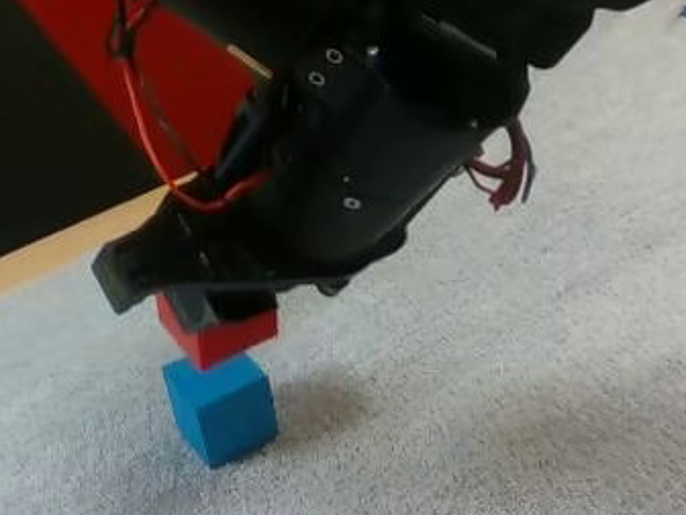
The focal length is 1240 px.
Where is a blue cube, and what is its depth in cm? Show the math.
Location: (223, 405)
Edges: (176, 420), (270, 393)
Size in the image = sqrt((270 - 176)^2 + (420 - 393)^2) = 98 px
Real size: about 5.0 cm
Distance from the camera = focal length * real size / size in the image = 1240 * 5.0 / 98 = 63.3 cm
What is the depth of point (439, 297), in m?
0.693
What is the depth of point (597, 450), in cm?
58.6
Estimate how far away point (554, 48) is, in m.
0.348
